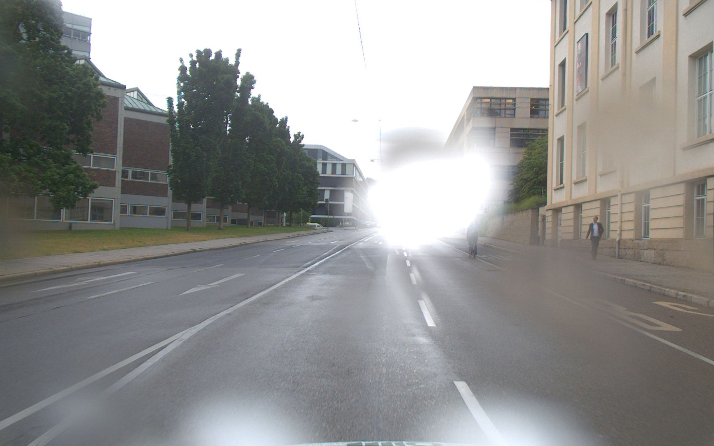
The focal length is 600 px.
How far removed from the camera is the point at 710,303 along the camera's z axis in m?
12.8

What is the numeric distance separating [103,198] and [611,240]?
108ft

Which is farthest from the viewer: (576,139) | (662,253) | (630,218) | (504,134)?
(504,134)

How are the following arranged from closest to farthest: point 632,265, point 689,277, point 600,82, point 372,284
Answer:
point 372,284 < point 689,277 < point 632,265 < point 600,82

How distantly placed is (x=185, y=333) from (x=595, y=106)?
95.2ft

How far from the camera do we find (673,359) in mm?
7142

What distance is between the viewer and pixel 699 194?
69.7 ft

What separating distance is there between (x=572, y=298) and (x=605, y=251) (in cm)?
1813

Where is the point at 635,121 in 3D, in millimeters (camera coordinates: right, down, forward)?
(12130, -4141, 26728)

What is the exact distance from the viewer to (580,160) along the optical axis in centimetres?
3523

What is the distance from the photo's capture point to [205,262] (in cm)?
2138

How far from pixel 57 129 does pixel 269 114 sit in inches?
1502

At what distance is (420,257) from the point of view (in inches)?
996

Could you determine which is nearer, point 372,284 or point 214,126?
point 372,284

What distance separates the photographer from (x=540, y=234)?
4385cm

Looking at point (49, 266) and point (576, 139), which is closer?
point (49, 266)

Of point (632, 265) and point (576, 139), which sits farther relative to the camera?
point (576, 139)

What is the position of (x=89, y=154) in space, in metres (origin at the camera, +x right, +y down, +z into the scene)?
(-18.86, -4.26, 41.44)

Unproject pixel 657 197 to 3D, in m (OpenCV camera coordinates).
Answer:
(11.77, -0.83, 24.00)

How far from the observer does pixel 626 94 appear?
2764 centimetres

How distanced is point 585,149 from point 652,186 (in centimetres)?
1072

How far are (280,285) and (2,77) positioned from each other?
26.5m

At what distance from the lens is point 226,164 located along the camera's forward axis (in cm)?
5627
